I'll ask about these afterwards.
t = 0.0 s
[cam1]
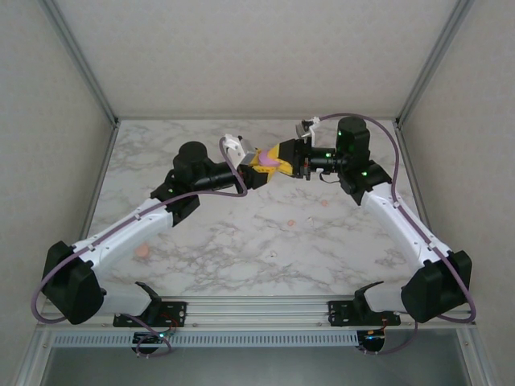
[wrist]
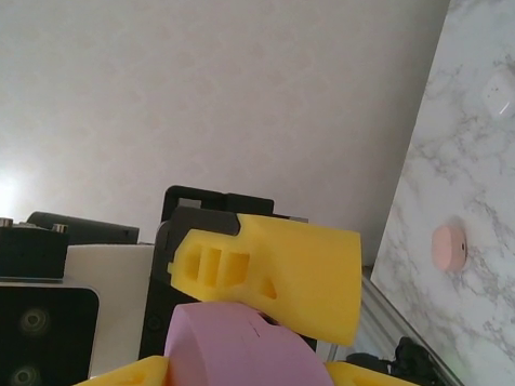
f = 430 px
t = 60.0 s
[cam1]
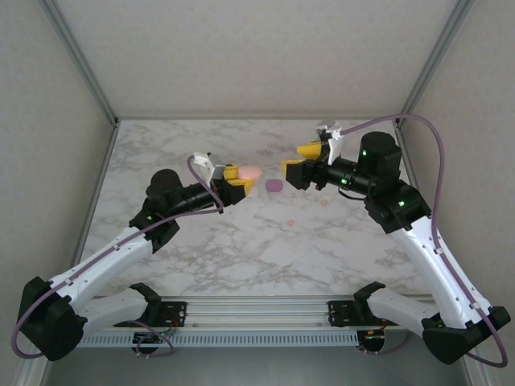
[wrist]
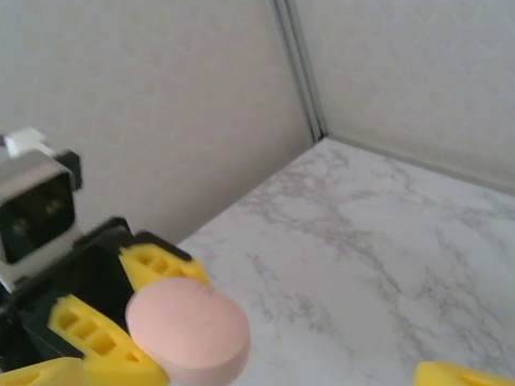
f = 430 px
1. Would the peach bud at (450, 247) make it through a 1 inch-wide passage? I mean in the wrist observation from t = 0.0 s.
no
